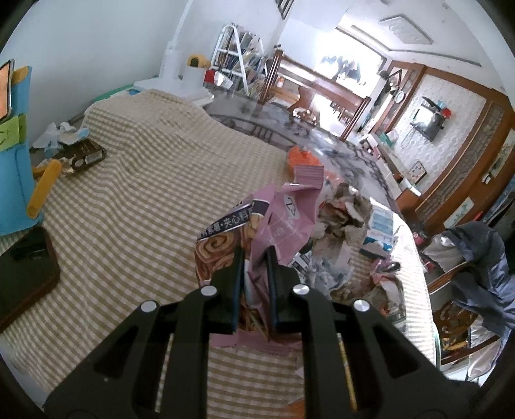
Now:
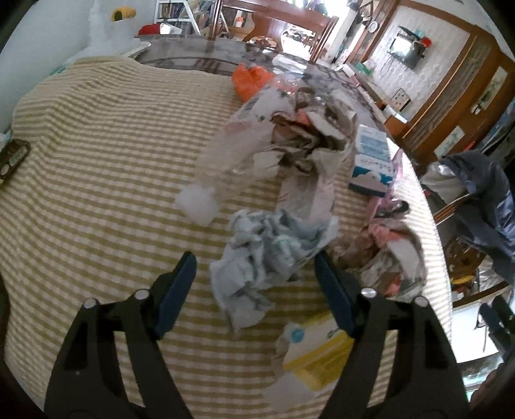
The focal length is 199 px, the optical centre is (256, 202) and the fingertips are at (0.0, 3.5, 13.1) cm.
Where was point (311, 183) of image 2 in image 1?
[338, 244]
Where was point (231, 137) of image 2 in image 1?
[287, 204]
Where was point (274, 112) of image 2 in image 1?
[325, 199]
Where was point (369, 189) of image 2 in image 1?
[374, 254]
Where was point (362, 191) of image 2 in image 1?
[369, 255]
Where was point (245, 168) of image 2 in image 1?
[300, 228]
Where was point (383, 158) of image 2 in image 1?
[387, 231]
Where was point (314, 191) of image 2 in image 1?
[340, 250]
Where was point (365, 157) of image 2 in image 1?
[374, 230]
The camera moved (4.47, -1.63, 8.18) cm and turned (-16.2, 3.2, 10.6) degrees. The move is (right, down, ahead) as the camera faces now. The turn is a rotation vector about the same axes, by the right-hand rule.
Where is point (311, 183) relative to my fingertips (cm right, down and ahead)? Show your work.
In image 1: (338, 244)
Lens distortion: too large to triangulate
Estimated depth ≈ 14.8 cm
Right of the camera = (x - centre x) × depth / focal length = (311 - 256) × 14.8 / 199 = 4.1 cm
Down from the camera = (y - centre y) × depth / focal length = (183 - 202) × 14.8 / 199 = -1.4 cm
Offset = (right, down, depth) - fingertips = (4.1, -1.4, 14.8) - (0.0, 3.5, 13.1) = (4.1, -4.9, 1.7) cm
Is that point where the fingertips would close? no
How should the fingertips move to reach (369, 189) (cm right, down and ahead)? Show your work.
In image 1: (374, 254)
Lens distortion: too large to triangulate
Estimated depth ≈ 21.2 cm
Right of the camera ≈ 13.6 cm
Down from the camera ≈ -1.5 cm
Offset = (right, down, depth) - fingertips = (13.6, -1.5, 21.2) - (0.0, 3.5, 13.1) = (13.6, -5.0, 8.1) cm
Is that point where the fingertips would close? no
